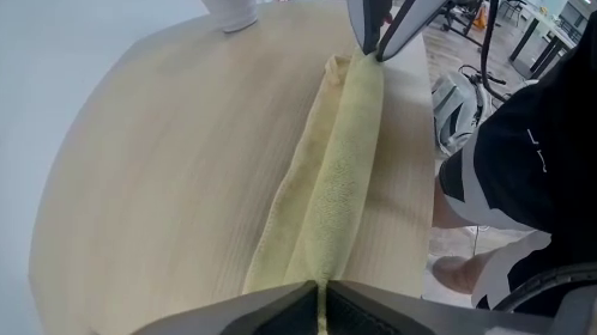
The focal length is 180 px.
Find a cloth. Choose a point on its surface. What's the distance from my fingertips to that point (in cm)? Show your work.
Where the fingertips would meet: pixel (328, 276), depth ≈ 11.0 cm
Cloth: pixel (285, 244), depth ≈ 13.9 cm
Ahead = object depth - fingertip depth = 13.9 - 11.0 = 2.9 cm
Right of the fingertips ≈ -3.2 cm
Down from the fingertips ≈ -1.3 cm
Distance = sqrt(ahead^2 + right^2 + down^2) = sqrt(2.9^2 + (-3.2)^2 + (-1.3)^2) = 4.5 cm
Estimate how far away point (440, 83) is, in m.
0.783
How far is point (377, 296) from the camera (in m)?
0.082
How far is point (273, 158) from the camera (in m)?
0.158
